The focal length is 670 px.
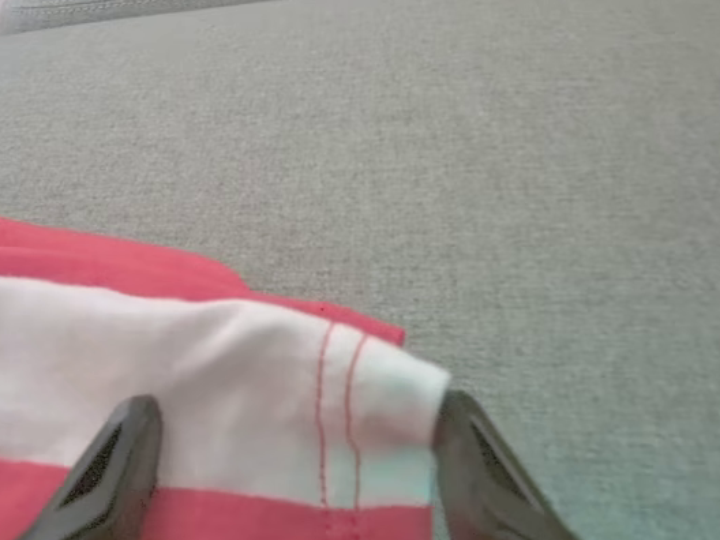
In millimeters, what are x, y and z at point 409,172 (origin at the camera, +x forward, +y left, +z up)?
(208, -14, 28)

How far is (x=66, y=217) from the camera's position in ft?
0.676

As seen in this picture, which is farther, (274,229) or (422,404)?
(274,229)

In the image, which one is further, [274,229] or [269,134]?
[269,134]

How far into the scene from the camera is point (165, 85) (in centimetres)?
27.5

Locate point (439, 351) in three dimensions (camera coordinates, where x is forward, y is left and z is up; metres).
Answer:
(0.156, -0.018, -0.019)

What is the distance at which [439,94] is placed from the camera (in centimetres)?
24.2

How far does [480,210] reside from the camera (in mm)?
192

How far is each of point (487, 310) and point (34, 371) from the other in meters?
0.102

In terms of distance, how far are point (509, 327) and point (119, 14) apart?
49.7 cm

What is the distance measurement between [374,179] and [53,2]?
47.3 centimetres

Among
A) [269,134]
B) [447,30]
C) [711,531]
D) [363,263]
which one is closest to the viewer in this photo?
[711,531]

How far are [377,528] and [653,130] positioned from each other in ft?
0.531

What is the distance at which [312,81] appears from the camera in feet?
0.860

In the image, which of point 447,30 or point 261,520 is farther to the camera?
point 447,30

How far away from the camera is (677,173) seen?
198 millimetres

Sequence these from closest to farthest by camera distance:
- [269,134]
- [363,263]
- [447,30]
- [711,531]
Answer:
[711,531], [363,263], [269,134], [447,30]

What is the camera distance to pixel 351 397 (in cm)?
10.8

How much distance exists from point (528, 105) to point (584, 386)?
0.115 metres

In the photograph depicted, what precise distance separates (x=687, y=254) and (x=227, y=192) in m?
0.127

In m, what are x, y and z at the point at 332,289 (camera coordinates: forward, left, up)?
(0.173, 0.007, -0.005)

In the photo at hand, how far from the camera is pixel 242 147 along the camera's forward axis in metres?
0.227

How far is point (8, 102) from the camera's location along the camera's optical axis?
0.923 feet
